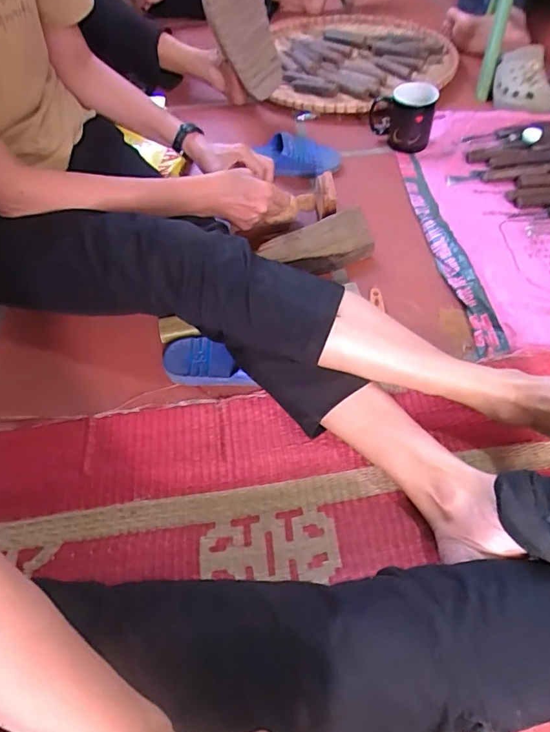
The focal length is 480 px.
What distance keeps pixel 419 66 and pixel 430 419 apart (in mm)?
886

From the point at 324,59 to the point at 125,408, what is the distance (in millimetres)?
945

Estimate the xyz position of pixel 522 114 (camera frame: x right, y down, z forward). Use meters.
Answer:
(0.460, -0.468, 0.878)

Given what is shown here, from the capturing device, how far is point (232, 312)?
19.76 inches

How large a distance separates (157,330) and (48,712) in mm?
450

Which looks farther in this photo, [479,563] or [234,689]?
[479,563]

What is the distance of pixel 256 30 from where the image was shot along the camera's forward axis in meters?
0.825

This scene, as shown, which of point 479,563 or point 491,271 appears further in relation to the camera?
point 491,271

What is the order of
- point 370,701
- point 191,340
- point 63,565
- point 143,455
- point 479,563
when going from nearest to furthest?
point 370,701
point 479,563
point 63,565
point 143,455
point 191,340

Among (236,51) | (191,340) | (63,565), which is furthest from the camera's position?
(236,51)

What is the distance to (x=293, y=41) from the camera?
1138 millimetres

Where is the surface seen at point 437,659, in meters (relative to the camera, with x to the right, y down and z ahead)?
(0.118, 0.212, 0.348)

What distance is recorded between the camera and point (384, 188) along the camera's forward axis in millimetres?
831

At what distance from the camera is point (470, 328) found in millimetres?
642

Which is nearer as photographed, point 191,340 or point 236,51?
point 191,340

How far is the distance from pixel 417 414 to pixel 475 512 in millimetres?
164

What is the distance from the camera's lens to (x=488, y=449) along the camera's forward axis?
546 millimetres

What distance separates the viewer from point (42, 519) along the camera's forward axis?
53.1 cm

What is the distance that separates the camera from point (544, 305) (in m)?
0.640

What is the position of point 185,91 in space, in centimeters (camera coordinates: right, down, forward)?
(-19.2, -58.8, 102.3)

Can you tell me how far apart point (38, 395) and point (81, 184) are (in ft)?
0.890

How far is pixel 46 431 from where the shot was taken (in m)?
0.591

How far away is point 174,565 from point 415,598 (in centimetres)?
24.7
